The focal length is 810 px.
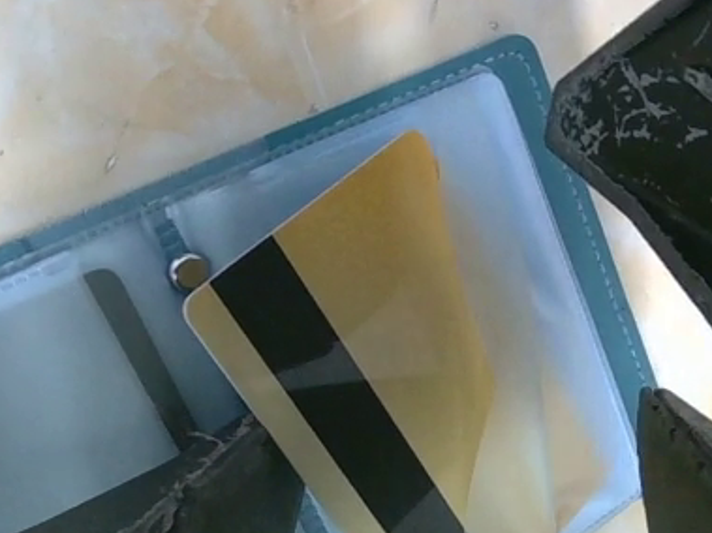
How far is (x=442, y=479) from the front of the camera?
0.454ft

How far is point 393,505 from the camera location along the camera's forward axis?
0.436 ft

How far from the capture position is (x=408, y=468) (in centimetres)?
13.4

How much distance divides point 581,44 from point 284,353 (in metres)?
0.086

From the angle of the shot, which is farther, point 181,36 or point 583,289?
point 583,289

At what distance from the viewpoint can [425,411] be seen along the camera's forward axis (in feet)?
0.447

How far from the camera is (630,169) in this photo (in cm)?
11.5

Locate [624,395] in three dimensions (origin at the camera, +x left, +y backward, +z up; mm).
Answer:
(-57, -165, -27)

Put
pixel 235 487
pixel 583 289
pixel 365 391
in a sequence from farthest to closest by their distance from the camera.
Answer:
pixel 583 289 > pixel 365 391 > pixel 235 487

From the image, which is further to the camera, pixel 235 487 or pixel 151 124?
pixel 151 124

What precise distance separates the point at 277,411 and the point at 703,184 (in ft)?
0.227

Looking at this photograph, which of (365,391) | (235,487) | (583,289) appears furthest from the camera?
(583,289)

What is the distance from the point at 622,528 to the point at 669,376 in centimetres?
3.5

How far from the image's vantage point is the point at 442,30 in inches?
5.93

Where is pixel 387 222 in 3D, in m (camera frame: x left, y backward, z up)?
(-0.005, -0.131, 0.007)

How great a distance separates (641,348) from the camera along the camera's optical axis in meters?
0.165

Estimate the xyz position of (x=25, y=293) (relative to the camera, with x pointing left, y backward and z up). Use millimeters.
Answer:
(52, -136, -5)

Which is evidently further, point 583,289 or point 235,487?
point 583,289

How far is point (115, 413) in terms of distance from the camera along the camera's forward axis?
0.459ft

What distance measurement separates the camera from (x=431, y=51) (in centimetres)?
15.0

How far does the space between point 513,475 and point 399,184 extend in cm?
6.1
